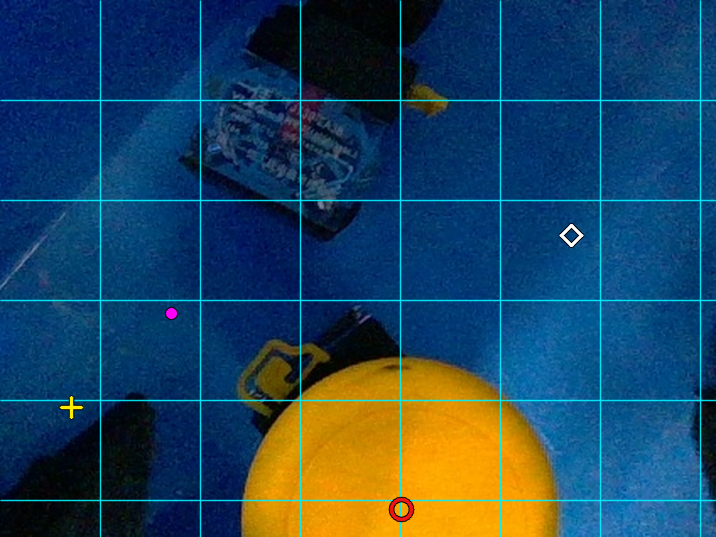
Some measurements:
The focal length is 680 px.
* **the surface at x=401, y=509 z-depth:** 0.077 m
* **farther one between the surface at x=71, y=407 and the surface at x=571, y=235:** The surface at x=571, y=235
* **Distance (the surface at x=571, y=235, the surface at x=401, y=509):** 0.108 m
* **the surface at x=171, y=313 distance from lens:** 0.149 m
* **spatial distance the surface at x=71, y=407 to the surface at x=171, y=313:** 0.029 m
